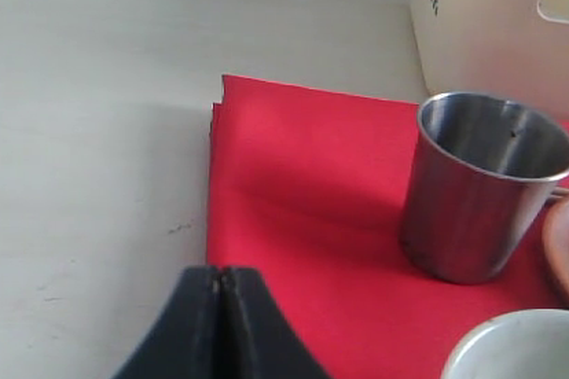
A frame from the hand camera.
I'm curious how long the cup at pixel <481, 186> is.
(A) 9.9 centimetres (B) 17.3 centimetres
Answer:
(A)
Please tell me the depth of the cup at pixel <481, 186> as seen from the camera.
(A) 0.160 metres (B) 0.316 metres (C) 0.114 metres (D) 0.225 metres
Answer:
(B)
